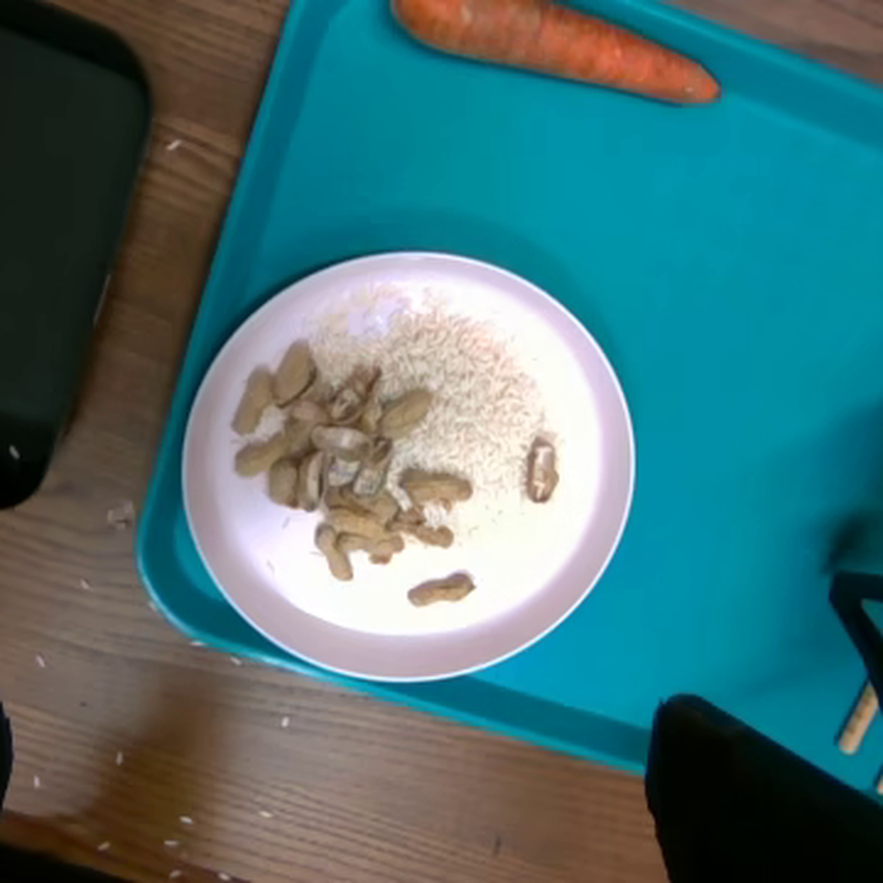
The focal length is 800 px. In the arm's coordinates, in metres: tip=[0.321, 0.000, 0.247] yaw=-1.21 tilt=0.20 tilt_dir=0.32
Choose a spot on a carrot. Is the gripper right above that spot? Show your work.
Carrot: pixel (533, 35)
Going straight down, the gripper lands at: (325, 379)
Error right in the image ≈ 0.073 m
Error up in the image ≈ 0.128 m
Image right, in the arm's axes = (cos(yaw), sin(yaw)) = (cos(-1.21), sin(-1.21)) = (0.353, -0.936)
Image up, in the arm's axes = (-sin(yaw), cos(yaw)) = (0.936, 0.353)
Move = error right × image right + error up × image up = 0.073 × (0.353, -0.936) + 0.128 × (0.936, 0.353) = (0.146, -0.023) m
New position = tip + move = (0.321, 0.000) + (0.146, -0.023) = (0.467, -0.023) m
Distance to move = √(0.146² + (-0.023)²) = 0.148 m
Lined up (within 0.02 m)? 0.148 ≥ 0.02, so no
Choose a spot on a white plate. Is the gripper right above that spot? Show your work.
White plate: pixel (347, 624)
Going straight down, the gripper lands at: (325, 379)
Error right in the image ≈ 0.011 m
Error up in the image ≈ -0.113 m
Image right, in the arm's axes = (cos(yaw), sin(yaw)) = (cos(-1.21), sin(-1.21)) = (0.353, -0.936)
Image up, in the arm's axes = (-sin(yaw), cos(yaw)) = (0.936, 0.353)
Move = error right × image right + error up × image up = 0.011 × (0.353, -0.936) + (-0.113) × (0.936, 0.353) = (-0.102, -0.050) m
New position = tip + move = (0.321, 0.000) + (-0.102, -0.050) = (0.219, -0.050) m
Distance to move = √((-0.102)² + (-0.050)²) = 0.114 m
Lined up (within 0.02 m)? 0.114 ≥ 0.02, so no
